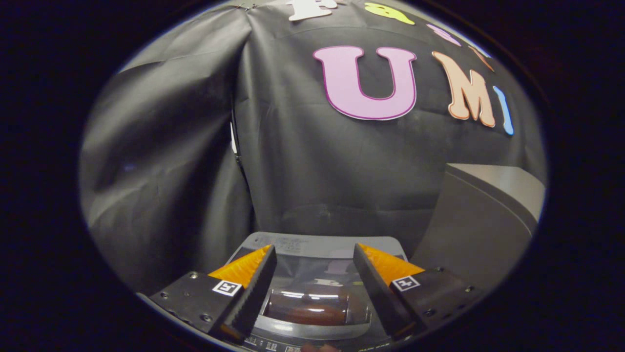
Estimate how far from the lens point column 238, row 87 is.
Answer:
25.1 centimetres.
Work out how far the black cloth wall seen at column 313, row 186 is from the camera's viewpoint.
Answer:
33.5 centimetres.
